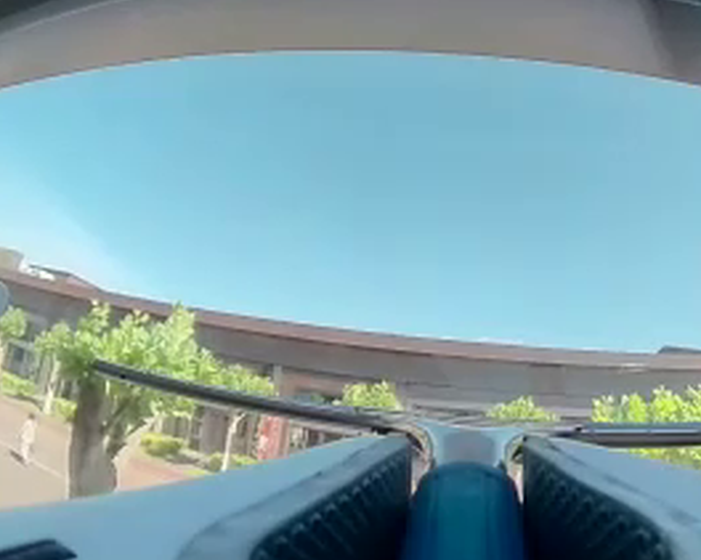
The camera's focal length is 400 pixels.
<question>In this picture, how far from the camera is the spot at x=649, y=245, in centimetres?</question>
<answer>About 30.5 centimetres.</answer>
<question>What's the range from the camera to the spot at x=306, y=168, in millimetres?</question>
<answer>About 457 millimetres.</answer>
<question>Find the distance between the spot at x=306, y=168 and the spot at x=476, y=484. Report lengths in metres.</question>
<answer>About 0.415 metres.</answer>
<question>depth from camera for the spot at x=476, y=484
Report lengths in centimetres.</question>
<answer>About 9.1 centimetres.</answer>
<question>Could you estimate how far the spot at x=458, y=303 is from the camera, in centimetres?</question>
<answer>About 36.5 centimetres.</answer>
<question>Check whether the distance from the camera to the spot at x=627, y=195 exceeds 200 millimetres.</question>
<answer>Yes.</answer>
